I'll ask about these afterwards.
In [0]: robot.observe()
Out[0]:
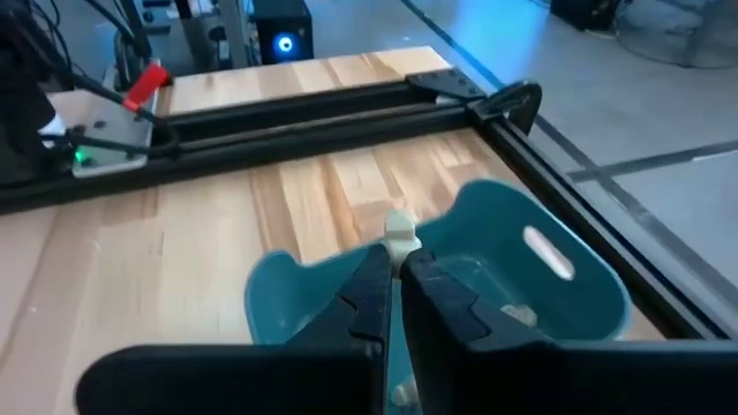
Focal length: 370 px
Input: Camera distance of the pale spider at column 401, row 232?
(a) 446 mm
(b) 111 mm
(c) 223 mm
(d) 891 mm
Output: b
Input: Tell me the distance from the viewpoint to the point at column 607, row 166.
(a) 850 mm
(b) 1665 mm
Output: b
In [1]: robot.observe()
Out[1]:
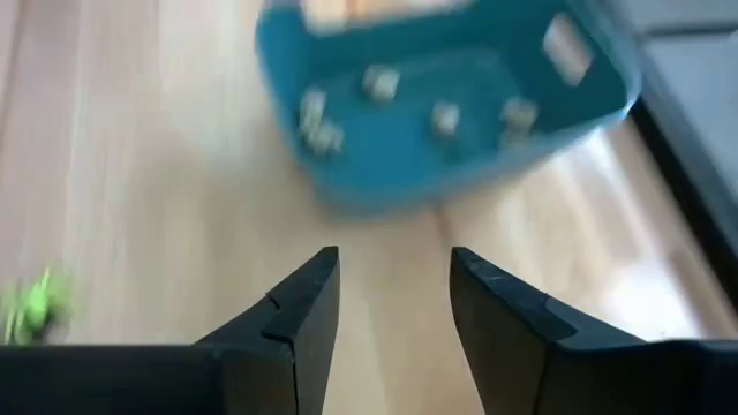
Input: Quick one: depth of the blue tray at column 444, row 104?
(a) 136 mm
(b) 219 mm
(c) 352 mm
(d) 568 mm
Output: b
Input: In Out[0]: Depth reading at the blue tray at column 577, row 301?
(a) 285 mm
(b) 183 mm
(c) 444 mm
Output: b
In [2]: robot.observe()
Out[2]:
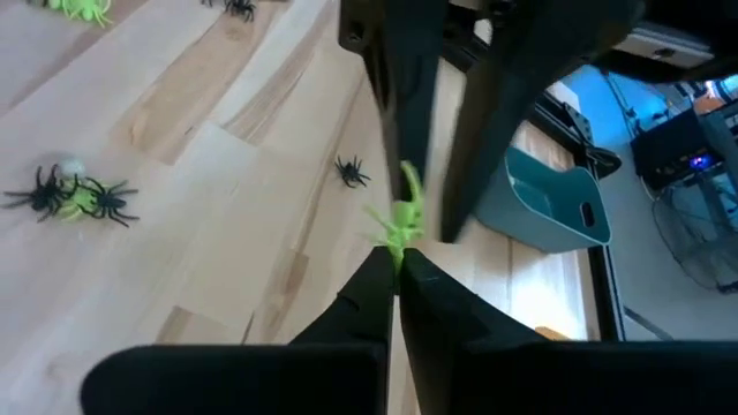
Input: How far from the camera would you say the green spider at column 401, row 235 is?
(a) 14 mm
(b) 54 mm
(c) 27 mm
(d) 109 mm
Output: d
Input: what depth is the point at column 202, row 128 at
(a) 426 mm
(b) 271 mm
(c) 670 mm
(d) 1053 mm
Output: b
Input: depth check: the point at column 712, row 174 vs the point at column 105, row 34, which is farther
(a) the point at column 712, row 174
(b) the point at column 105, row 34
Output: a
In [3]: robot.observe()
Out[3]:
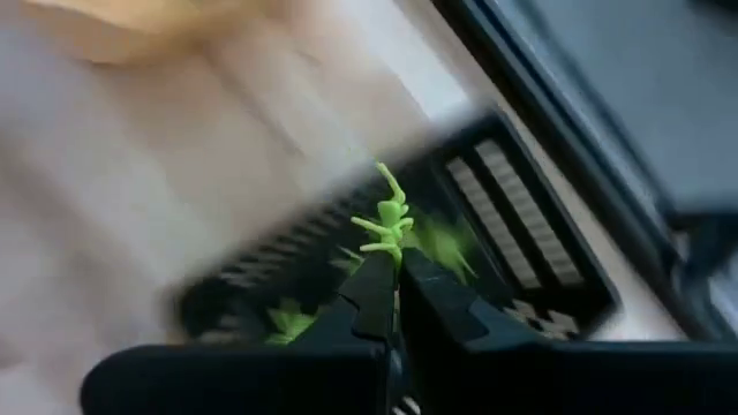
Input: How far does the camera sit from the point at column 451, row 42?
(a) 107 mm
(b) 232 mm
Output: b
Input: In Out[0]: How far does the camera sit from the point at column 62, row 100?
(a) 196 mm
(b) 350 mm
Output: b
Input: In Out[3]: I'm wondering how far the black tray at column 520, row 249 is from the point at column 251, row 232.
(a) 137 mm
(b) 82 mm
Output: a
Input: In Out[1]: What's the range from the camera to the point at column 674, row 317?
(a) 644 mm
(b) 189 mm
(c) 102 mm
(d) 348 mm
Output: b
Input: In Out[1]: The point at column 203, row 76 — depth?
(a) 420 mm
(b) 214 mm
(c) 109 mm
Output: b
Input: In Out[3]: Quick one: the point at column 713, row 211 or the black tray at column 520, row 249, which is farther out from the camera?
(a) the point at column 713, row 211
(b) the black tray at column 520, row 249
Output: a
